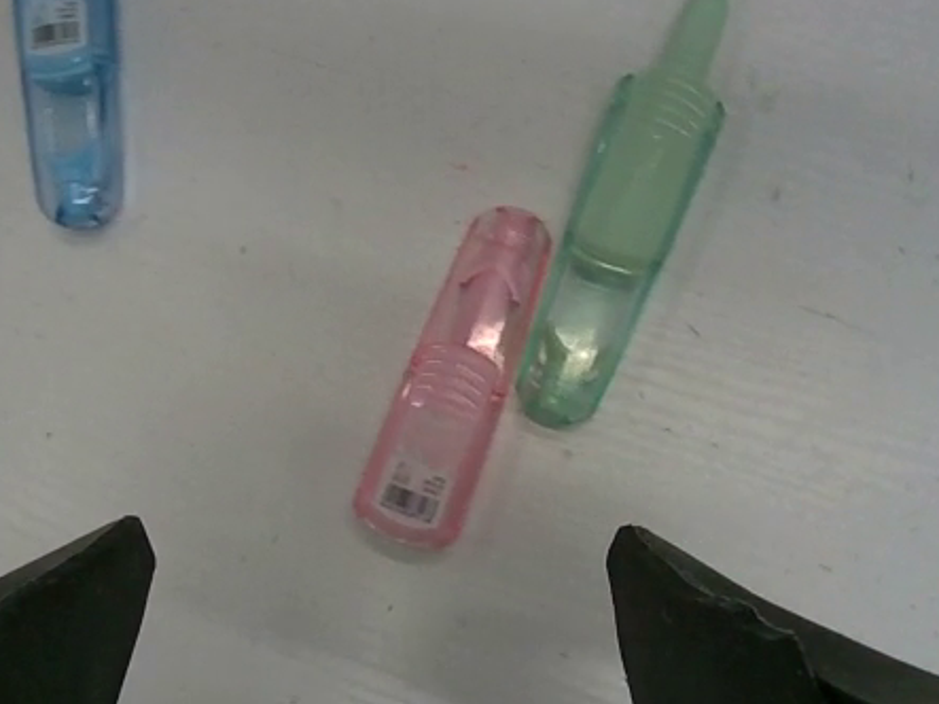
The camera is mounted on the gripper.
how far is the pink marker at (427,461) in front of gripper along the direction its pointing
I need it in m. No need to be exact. Estimated 0.04 metres.
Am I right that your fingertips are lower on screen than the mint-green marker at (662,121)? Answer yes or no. Yes.
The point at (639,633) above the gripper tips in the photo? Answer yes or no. No.
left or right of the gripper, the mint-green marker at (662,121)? Right, judging by the image.
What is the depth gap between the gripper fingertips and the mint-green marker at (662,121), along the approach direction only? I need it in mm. 100 millimetres forward.
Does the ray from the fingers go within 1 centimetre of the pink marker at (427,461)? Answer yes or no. No.
